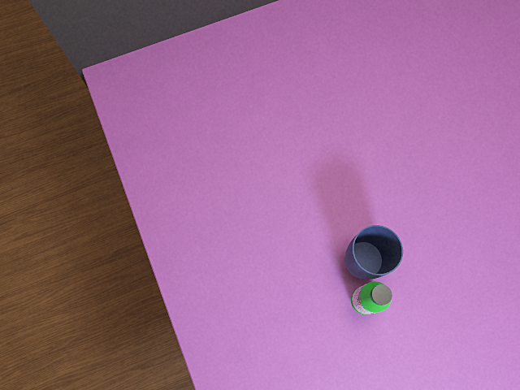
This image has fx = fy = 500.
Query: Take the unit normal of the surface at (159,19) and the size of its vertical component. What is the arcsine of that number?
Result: 0°
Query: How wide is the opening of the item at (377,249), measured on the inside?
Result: 0.075 m
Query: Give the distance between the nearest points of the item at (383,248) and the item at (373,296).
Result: 0.007 m
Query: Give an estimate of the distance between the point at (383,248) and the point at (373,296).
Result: 0.138 m
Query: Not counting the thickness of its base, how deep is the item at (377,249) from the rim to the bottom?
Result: 0.106 m
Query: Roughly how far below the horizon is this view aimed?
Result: 74°
